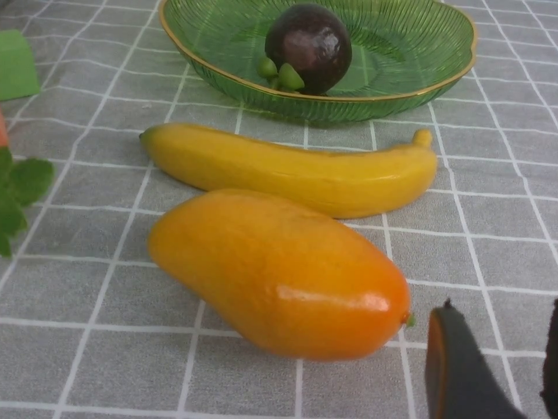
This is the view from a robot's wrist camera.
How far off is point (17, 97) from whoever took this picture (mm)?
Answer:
The distance from the camera to point (17, 97) is 380 millimetres.
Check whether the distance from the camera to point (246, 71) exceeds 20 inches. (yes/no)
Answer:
no
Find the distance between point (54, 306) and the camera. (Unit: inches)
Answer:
Point (54, 306) has a depth from the camera of 9.9 inches.
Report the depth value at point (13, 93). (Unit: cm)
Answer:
The estimated depth of point (13, 93) from the camera is 37.6 centimetres.
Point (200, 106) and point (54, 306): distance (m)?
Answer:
The 3D distance between point (200, 106) and point (54, 306) comes to 0.187 metres.
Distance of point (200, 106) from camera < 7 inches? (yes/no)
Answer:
no
